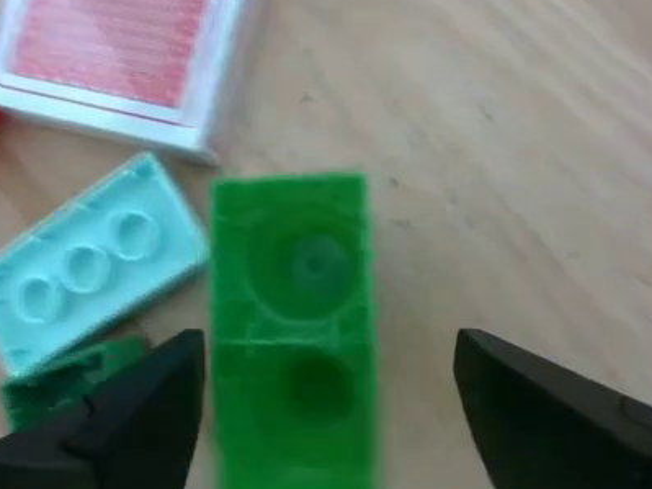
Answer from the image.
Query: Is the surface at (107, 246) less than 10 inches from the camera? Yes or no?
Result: Yes.
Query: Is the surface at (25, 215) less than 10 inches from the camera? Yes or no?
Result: Yes.
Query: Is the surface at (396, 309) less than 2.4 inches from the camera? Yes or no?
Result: No.
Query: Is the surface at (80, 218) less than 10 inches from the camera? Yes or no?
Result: Yes.
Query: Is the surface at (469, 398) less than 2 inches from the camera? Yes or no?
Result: No.
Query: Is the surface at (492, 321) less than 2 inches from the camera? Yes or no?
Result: No.
